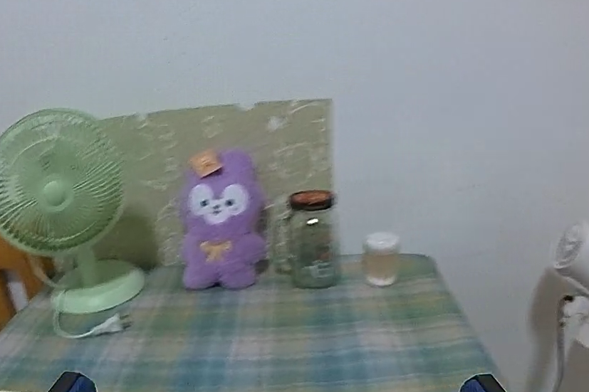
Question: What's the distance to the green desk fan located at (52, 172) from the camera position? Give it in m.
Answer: 0.535 m

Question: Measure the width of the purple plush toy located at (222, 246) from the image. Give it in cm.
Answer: 12.2 cm

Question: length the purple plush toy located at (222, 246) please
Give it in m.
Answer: 0.218 m

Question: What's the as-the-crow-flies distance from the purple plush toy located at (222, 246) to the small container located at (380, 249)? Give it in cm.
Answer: 24.3 cm

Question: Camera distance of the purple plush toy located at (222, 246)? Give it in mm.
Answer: 678 mm

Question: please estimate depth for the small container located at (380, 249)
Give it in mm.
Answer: 655 mm

